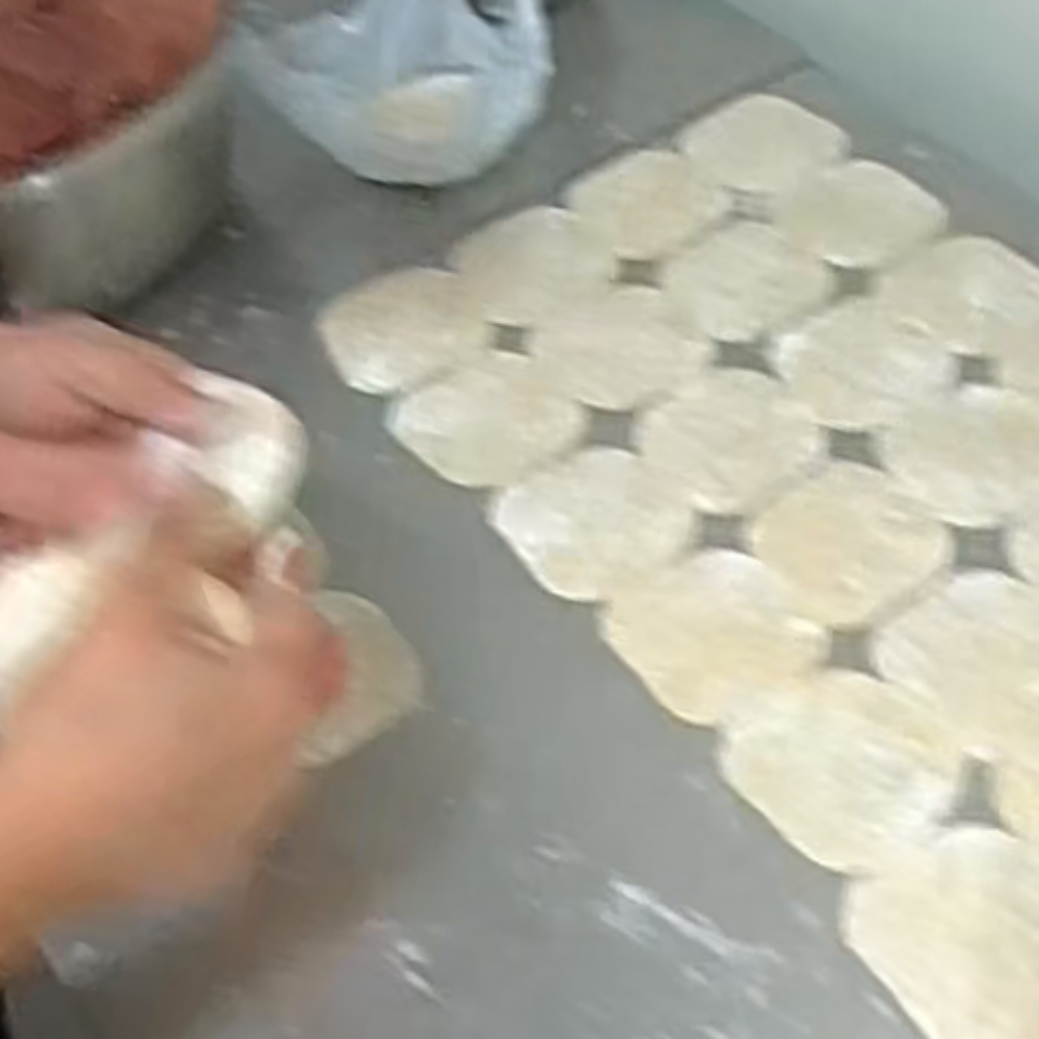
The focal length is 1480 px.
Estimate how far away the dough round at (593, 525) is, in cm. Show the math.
Edge pixels: (522, 564), (667, 480)
True span ≈ 7.7 cm
Span in pixels = sqrt((667 - 522)^2 + (564 - 480)^2) = 168 px
Distance from the camera = focal length * true span / span in pixels = 1480 * 7.7 / 168 = 67.8 cm
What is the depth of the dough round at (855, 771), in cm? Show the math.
Edge pixels: (762, 691), (916, 839)
True span ≈ 8.6 cm
Span in pixels = sqrt((916 - 762)^2 + (839 - 691)^2) = 214 px
Distance from the camera = focal length * true span / span in pixels = 1480 * 8.6 / 214 = 59.5 cm
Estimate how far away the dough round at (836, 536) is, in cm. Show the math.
Edge pixels: (790, 597), (912, 498)
True span ≈ 7.1 cm
Span in pixels = sqrt((912 - 790)^2 + (597 - 498)^2) = 157 px
Distance from the camera = focal length * true span / span in pixels = 1480 * 7.1 / 157 = 66.9 cm
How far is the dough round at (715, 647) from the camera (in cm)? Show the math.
Edge pixels: (598, 618), (830, 639)
True span ≈ 10.1 cm
Span in pixels = sqrt((830 - 598)^2 + (639 - 618)^2) = 233 px
Distance from the camera = focal length * true span / span in pixels = 1480 * 10.1 / 233 = 64.2 cm
